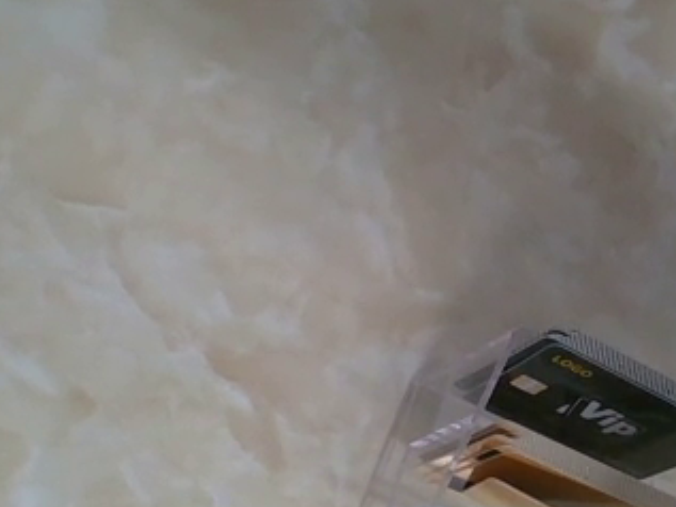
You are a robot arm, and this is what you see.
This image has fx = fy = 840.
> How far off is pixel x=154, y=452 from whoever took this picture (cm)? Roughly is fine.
30 cm
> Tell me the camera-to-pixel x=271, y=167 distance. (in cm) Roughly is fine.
32 cm
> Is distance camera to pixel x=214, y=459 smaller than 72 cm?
yes
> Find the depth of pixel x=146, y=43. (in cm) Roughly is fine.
31 cm
